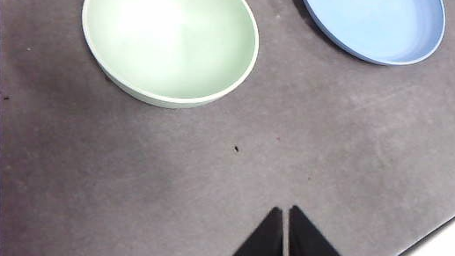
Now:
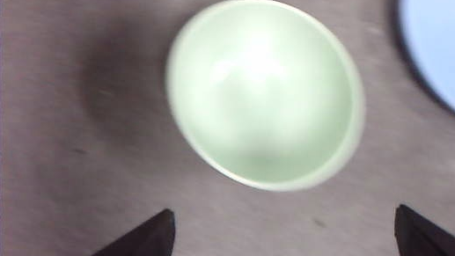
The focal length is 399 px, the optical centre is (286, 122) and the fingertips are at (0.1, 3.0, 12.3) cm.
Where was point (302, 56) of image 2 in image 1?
[208, 7]
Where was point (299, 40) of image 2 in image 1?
out of view
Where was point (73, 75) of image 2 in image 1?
out of view
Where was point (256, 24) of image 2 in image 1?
out of view
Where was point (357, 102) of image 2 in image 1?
[258, 38]
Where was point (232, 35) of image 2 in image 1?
out of view
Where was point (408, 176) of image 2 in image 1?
[315, 108]
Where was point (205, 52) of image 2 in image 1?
[116, 2]
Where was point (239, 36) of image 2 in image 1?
out of view
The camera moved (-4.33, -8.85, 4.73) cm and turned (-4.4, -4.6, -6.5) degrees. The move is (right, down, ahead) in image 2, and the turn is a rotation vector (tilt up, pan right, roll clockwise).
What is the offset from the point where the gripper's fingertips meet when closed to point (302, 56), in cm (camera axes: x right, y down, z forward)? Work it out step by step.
Match in image 1: (208, 7)
Lens distortion: small
With the camera's turn undone = (208, 7) rotated by (4.4, 4.6, 6.5) degrees = (255, -32)
Shift in y = -32 − 56 = -88 px
Pixels from centre = -32 − 122 = -154 px
Depth = (focal length × move down − pixels from centre × move ahead) / shift = (399 × (-8.85) − (-154) × 4.73) / (-88) = (-3531.15 − (-728.42)) / (-88) = -2802.73 / (-88) = 31.8 cm
Right of the camera = (x − centre x) × depth / focal length = (302 − 286) × 31.8 / 399 = 1.3 cm
Down from the camera = (y − centre y) × depth / focal length = (56 − 122) × 31.8 / 399 = -5.3 cm
Offset = (right, down, depth) − fingertips = (1.3, -5.3, 31.8) − (0.1, 3.0, 12.3) = (1.2, -8.3, 19.5) cm
Between the fingers? no
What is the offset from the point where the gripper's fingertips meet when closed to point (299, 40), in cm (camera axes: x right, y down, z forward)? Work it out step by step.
Match in image 1: out of view, so can't triangulate
Depth by eye ≈ 31.4 cm
Right of the camera = (x − centre x) × depth / focal length = (299 − 286) × 31.4 / 399 = 1.0 cm
Down from the camera = (y − centre y) × depth / focal length = (40 − 122) × 31.4 / 399 = -6.5 cm
Offset = (right, down, depth) − fingertips = (1.0, -6.5, 31.4) − (0.1, 3.0, 12.3) = (0.9, -9.5, 19.1) cm
Between the fingers? no
